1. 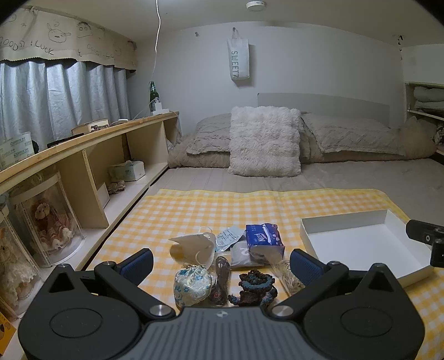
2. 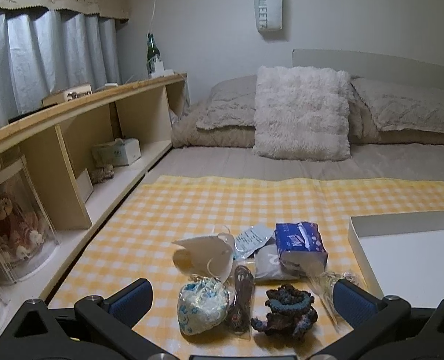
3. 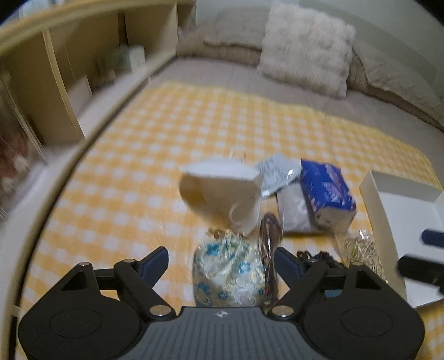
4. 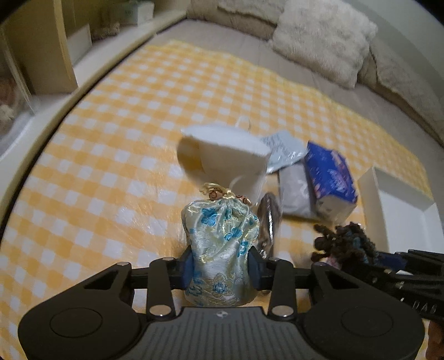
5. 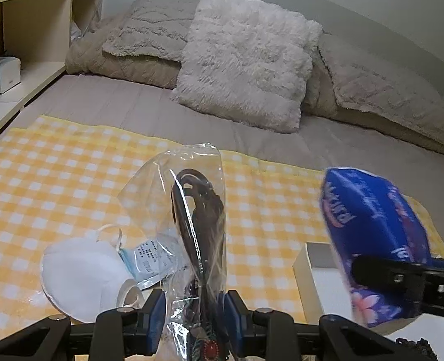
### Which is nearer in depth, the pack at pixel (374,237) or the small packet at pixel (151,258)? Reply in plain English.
The pack is closer to the camera.

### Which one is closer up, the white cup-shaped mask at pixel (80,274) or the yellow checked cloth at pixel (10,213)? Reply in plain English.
That would be the white cup-shaped mask.

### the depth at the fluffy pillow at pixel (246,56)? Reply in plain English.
About 76.6 centimeters from the camera.

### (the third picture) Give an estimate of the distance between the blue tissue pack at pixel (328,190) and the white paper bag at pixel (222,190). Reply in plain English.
About 15.1 centimeters apart.

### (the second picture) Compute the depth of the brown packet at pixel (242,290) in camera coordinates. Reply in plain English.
38.4 centimeters from the camera.

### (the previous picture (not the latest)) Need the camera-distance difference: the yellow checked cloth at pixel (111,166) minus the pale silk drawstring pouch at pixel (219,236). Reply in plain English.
The yellow checked cloth at pixel (111,166) sits 11.0 centimeters further back.

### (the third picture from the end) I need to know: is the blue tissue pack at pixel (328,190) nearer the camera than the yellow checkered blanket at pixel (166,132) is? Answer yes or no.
Yes

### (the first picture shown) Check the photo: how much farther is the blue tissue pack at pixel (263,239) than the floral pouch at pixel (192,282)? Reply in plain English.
The gap is 9.7 centimeters.

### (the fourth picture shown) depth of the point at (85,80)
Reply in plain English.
Somewhere near 27.6 centimeters.

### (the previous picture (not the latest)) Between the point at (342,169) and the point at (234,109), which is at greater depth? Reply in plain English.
The point at (234,109).

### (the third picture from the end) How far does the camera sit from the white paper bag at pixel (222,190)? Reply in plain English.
I'd estimate 27.0 centimeters.

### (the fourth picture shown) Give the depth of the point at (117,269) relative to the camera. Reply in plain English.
Depth: 8.2 centimeters.

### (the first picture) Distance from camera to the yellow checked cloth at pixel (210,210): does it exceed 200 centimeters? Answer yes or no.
No

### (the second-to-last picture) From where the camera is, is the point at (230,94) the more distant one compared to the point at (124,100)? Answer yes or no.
Yes

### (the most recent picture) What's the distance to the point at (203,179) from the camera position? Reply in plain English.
Looks like 15.9 centimeters.

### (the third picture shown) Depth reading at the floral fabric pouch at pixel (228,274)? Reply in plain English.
It's about 19.0 centimeters away.

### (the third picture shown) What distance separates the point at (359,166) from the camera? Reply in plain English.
It's roughly 40.5 centimeters from the lens.

